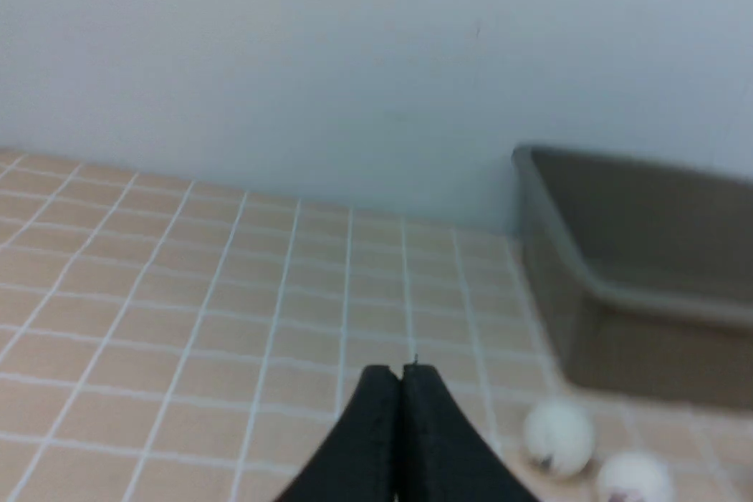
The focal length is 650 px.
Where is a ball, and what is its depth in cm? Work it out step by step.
Pixel: (557, 424)
Edges: (524, 438), (595, 438)
Span in the image = 595 - 524 = 71 px
Real span ≈ 3.8 cm
Distance from the camera = focal length · real span / span in the image = 650 · 3.8 / 71 = 34.8 cm
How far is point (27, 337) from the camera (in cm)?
38.0
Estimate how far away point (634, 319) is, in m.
0.390
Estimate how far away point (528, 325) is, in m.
0.494
